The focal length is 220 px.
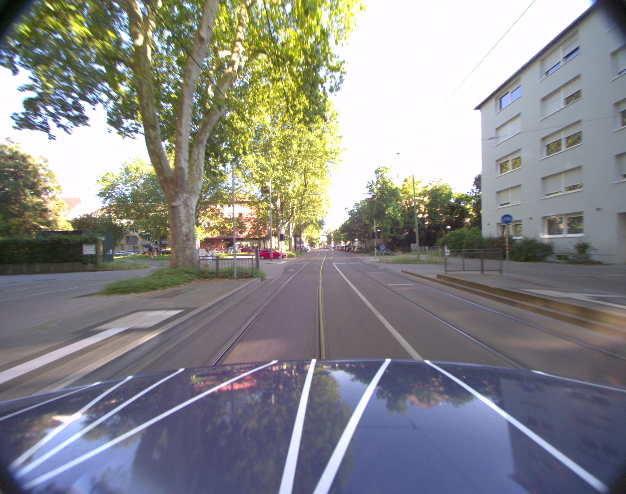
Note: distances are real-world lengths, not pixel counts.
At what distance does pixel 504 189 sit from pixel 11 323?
27.8 meters

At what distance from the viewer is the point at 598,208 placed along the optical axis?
12.6 meters

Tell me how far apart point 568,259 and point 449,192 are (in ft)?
101

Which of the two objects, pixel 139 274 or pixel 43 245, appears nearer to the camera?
pixel 139 274

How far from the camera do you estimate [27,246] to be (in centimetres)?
1625

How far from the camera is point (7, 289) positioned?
934cm

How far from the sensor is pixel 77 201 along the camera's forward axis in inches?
2752

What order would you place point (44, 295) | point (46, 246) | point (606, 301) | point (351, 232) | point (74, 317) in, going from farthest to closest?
point (351, 232) → point (46, 246) → point (44, 295) → point (606, 301) → point (74, 317)

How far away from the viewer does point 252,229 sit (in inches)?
2310

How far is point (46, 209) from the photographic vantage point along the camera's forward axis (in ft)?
92.4

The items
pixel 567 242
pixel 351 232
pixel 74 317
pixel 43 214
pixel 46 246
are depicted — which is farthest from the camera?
pixel 351 232

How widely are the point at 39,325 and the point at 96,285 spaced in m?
7.71

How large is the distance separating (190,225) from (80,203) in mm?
92710

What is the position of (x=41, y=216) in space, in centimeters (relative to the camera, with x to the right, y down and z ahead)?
(-3683, -444, 2964)

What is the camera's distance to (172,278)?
7.95 m

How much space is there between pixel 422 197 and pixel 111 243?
50.2 meters

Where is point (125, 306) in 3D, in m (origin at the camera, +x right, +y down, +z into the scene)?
(-4.79, 1.45, 5.57)

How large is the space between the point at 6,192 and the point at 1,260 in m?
18.7

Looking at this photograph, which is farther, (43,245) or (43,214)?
(43,214)

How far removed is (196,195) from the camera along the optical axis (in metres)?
9.41

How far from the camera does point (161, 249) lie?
61305mm

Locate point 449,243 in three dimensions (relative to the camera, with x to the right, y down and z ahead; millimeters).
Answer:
(15453, -625, 25069)

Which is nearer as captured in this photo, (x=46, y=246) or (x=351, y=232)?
(x=46, y=246)
